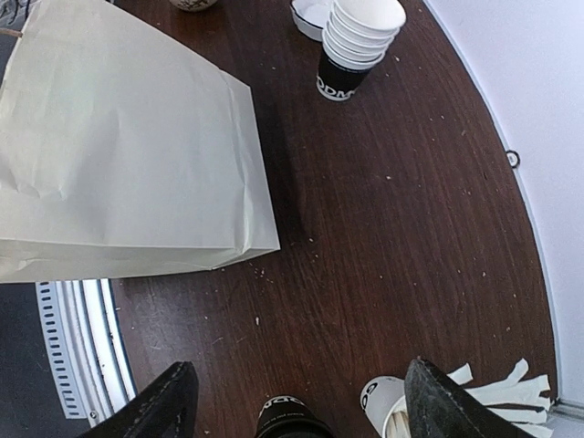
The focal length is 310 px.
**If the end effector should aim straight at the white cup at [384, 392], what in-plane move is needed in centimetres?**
right 9.9 and down 22.1

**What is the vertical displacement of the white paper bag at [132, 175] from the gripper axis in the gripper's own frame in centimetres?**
up 4.5

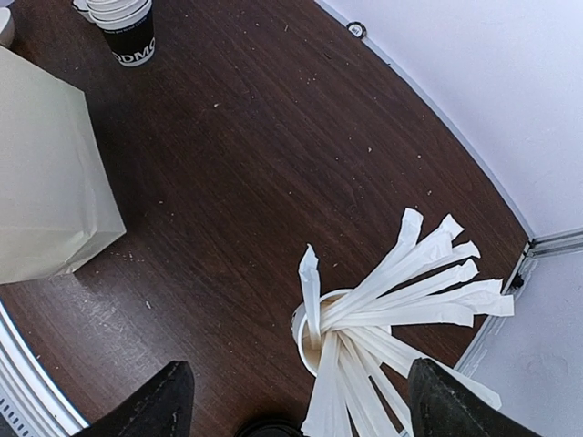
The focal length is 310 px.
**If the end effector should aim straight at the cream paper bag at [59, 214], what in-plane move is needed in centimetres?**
left 19.8 and up 0.6

